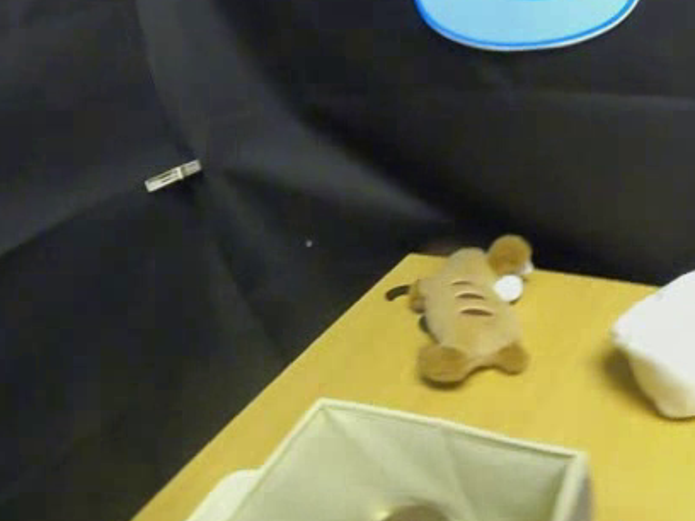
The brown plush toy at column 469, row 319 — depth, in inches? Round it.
23 in
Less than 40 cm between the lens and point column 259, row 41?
no
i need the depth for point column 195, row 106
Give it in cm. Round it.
101 cm
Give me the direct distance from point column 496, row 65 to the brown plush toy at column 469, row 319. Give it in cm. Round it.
39 cm
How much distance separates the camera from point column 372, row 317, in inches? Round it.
30 in
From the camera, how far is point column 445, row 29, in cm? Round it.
70 cm
